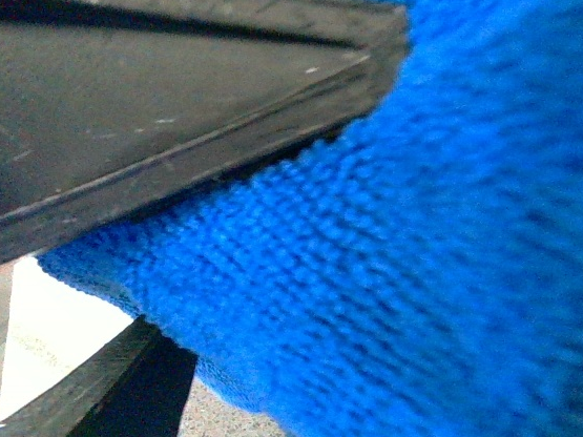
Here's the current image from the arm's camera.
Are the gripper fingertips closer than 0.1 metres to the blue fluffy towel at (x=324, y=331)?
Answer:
yes
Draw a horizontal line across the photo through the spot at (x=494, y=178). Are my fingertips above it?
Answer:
no
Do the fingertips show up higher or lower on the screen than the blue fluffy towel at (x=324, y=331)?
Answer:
higher
